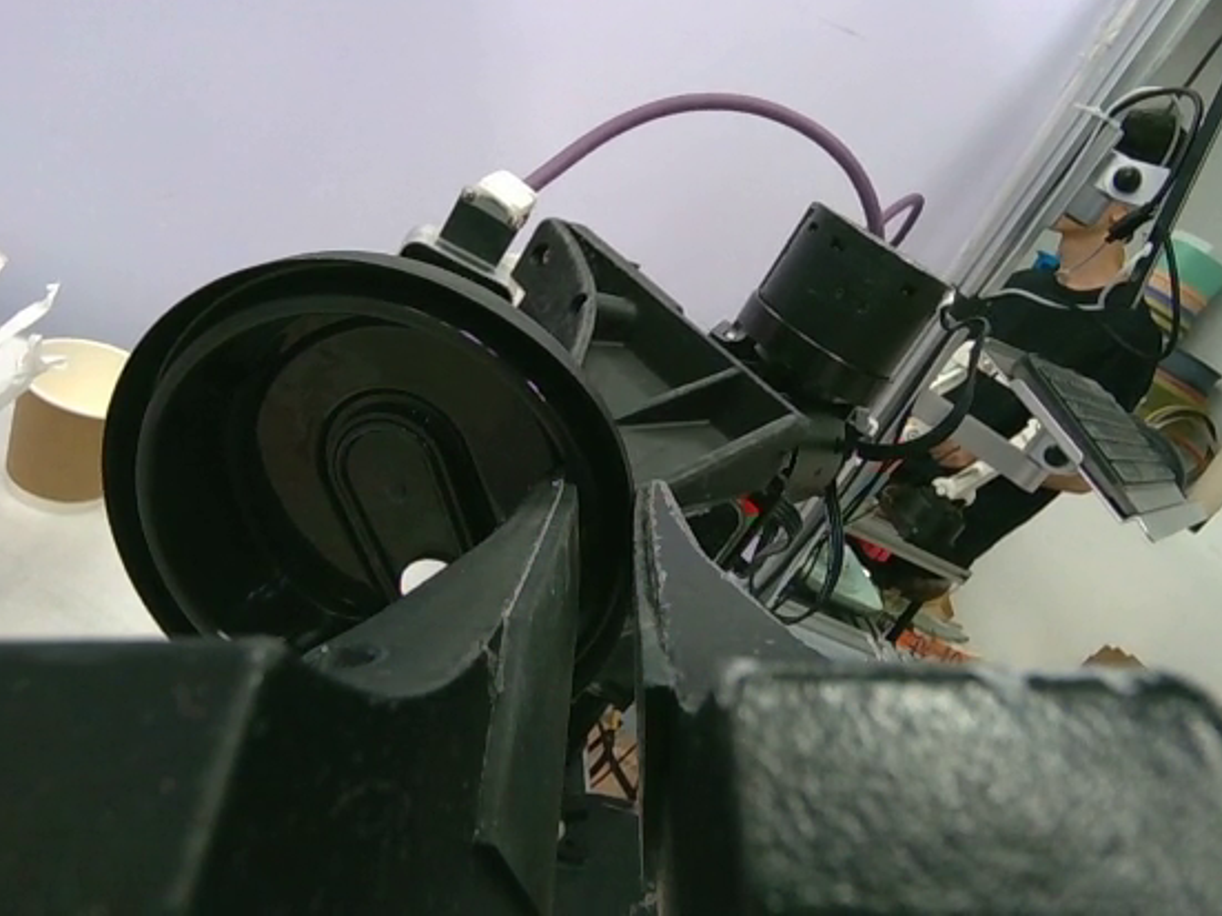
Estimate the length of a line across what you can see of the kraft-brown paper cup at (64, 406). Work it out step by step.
Real span ~ 10.7 cm
Edge pixels: (48, 500), (77, 341)
Span in the image = sqrt((77 - 48)**2 + (500 - 341)**2) = 162 px
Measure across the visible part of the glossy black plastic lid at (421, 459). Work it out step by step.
Real span ~ 8.8 cm
Edge pixels: (106, 427), (629, 481)
Span in the image = sqrt((629 - 106)**2 + (481 - 427)**2) = 526 px
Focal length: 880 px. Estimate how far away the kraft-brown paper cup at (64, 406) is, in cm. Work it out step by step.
Depth = focal length * real span / span in the image = 880 * 10.7 / 162 = 58.1 cm
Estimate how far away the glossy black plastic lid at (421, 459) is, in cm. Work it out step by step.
Depth = focal length * real span / span in the image = 880 * 8.8 / 526 = 14.7 cm
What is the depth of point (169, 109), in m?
0.69
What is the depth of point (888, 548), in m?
1.51
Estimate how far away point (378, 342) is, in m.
0.14
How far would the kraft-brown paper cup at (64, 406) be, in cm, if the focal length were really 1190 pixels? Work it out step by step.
Depth = focal length * real span / span in the image = 1190 * 10.7 / 162 = 78.6 cm
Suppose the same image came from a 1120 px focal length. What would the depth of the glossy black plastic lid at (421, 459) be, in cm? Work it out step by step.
Depth = focal length * real span / span in the image = 1120 * 8.8 / 526 = 18.7 cm
